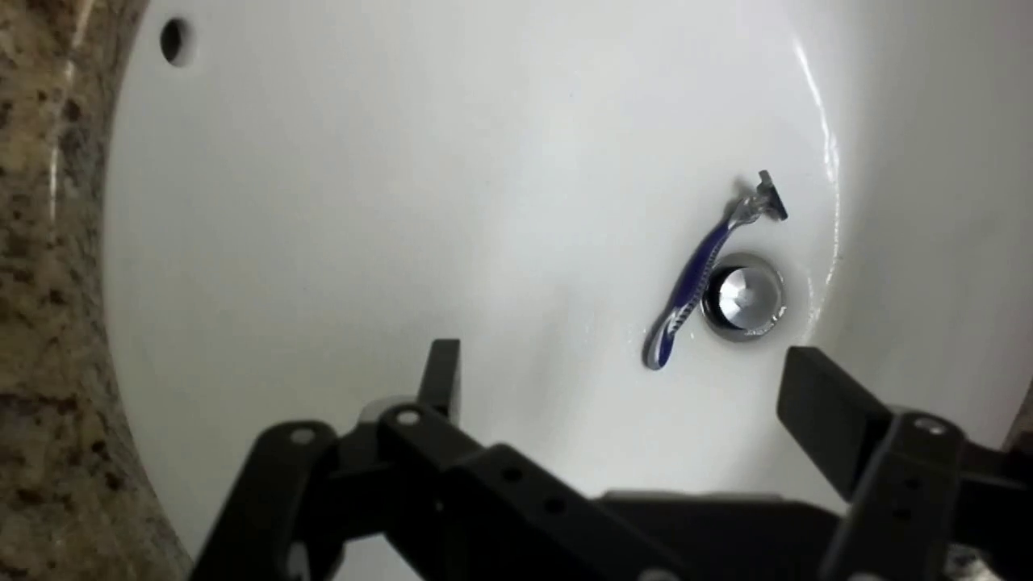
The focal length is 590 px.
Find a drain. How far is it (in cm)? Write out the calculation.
Pixel: (744, 297)
Opposite edges: (730, 339), (760, 258)
Apparent span = √((760 - 730)² + (339 - 258)²) = 86 px
Actual span ≈ 5.0 cm
Distance = focal length × actual span / apparent span = 590 × 5.0 / 86 = 34.3 cm
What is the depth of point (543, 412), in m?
0.324
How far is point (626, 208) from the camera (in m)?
0.333
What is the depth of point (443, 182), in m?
0.311
